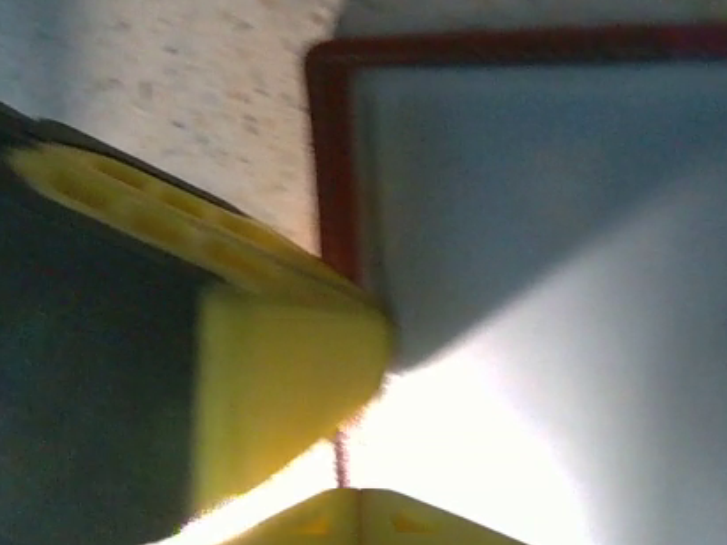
1. How much distance separates the camera from pixel (591,23)? In centimetres, please. No need to be exact.
9 centimetres from the camera.
2. how far behind pixel (619,18), depth-wise, is pixel (487,285)? In centimetres, please. No need to be exact.
By about 3 centimetres.
3. delta depth pixel (391,255) vs pixel (697,517)? In centimetres, please. No need to be exact.
2 centimetres farther.
4. How far away does pixel (563,30) sit from the point where this was shot? In centimetres, please. No need to be exact.
Pixel (563,30) sits about 9 centimetres away.
5. Could you estimate how far pixel (443,229) is from the camera? In centimetres, please. No need to be exact.
It's roughly 11 centimetres from the lens.
